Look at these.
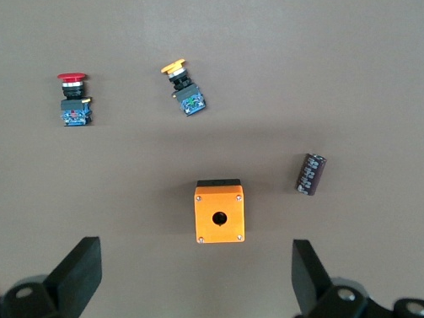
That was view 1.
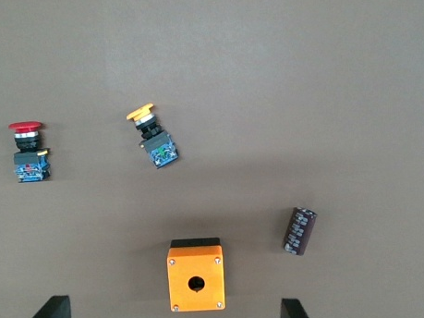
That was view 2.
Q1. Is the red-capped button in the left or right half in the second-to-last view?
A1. left

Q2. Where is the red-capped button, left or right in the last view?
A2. left

